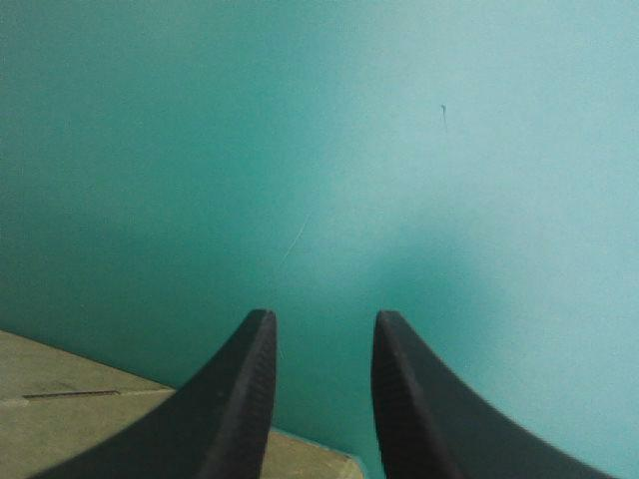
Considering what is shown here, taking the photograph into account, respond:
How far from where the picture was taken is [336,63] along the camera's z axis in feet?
0.88

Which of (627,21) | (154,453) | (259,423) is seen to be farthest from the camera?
(627,21)

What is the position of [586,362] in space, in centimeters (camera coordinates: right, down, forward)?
(12.6, 6.9, 23.4)

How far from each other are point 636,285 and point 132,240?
265mm

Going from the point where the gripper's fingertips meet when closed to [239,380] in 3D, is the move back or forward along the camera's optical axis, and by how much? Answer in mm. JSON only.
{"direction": "back", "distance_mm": 37}

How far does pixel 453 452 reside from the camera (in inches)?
2.57

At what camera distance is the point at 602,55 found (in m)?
0.24

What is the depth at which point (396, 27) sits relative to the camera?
0.26 meters

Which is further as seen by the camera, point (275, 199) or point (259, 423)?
point (275, 199)

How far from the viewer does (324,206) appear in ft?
0.88

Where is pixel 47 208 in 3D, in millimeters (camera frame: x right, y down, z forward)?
(-166, -5, 305)

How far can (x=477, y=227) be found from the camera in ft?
0.81

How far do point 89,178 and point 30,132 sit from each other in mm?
52

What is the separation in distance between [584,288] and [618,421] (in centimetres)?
6.2

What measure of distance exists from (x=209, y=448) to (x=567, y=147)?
9.04 inches

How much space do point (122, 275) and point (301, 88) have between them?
0.496 feet

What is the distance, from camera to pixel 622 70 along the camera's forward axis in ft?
0.77

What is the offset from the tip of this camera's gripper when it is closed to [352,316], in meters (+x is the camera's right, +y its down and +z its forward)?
(0.017, 0.021, 0.138)

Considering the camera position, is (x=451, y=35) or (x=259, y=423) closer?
(x=259, y=423)

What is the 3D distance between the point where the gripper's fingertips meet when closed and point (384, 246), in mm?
141

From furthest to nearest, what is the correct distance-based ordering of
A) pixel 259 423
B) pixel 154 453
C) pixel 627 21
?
1. pixel 627 21
2. pixel 259 423
3. pixel 154 453

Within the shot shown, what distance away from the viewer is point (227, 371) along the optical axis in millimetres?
89

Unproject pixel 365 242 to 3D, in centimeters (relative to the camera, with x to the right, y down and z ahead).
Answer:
(2.5, 1.4, 26.0)

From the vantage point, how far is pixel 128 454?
63 millimetres

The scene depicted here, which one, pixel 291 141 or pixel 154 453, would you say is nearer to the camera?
pixel 154 453

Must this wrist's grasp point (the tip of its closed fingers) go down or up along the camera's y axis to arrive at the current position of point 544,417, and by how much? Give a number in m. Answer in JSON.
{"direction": "down", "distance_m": 0.064}

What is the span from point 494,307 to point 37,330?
0.27m
